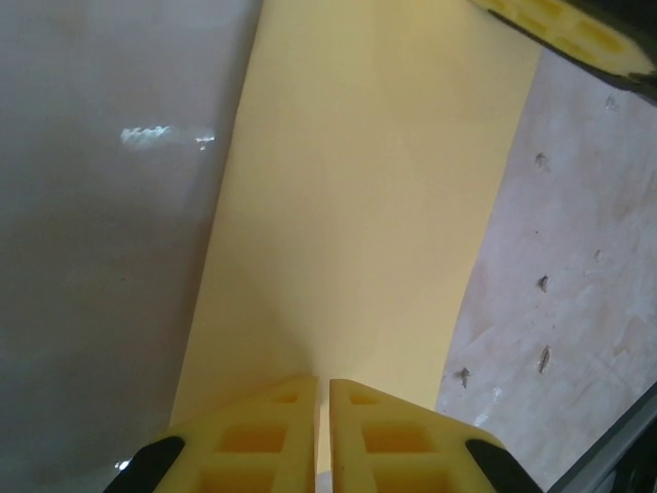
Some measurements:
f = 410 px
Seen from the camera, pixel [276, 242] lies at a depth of three inches.
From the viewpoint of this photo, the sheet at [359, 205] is four inches away.
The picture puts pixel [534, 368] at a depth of seven inches.
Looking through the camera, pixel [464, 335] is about six inches away.
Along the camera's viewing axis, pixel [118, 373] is three inches out.
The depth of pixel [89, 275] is three inches.
